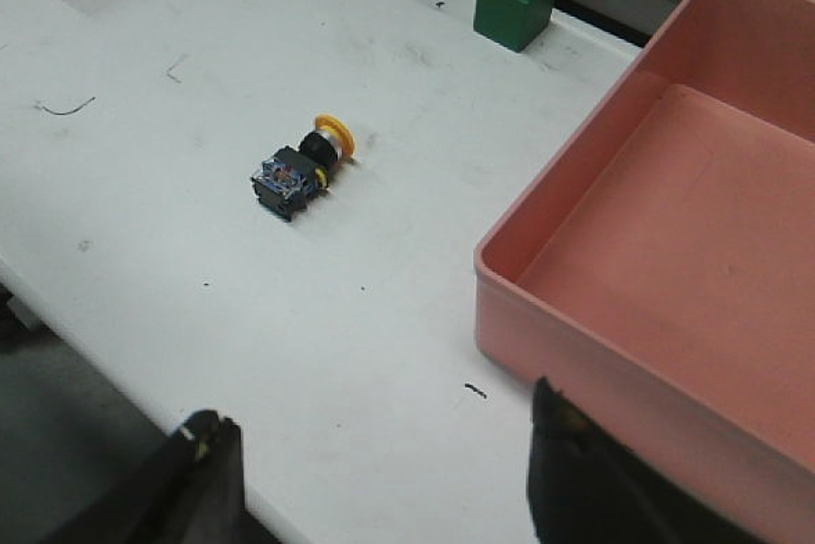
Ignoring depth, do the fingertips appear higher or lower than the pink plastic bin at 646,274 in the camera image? lower
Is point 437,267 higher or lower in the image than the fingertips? higher
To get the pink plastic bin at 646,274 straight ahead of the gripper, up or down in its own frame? down
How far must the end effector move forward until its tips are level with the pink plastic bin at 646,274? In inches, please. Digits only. 13.0
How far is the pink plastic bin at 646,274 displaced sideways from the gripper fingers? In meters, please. right: 0.180
